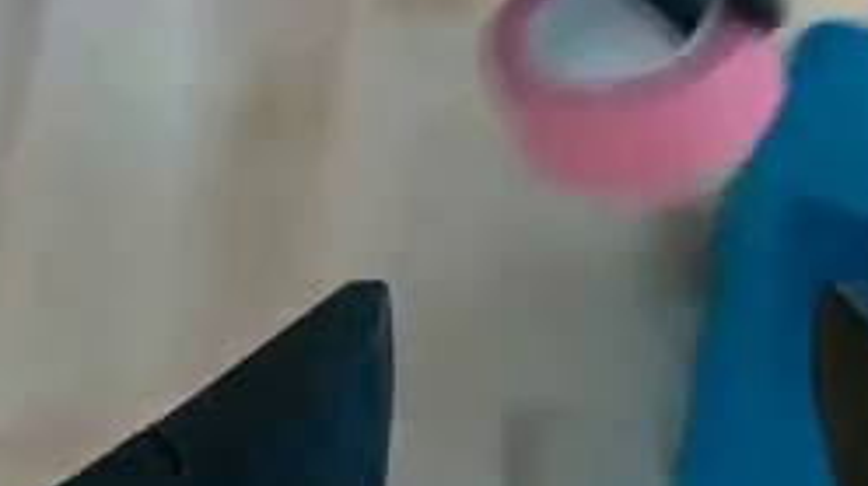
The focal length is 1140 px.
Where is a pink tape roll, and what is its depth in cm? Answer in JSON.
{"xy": [642, 117], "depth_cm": 21.7}
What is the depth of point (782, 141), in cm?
33.5
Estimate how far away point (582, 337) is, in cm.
31.3
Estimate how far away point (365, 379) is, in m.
0.088
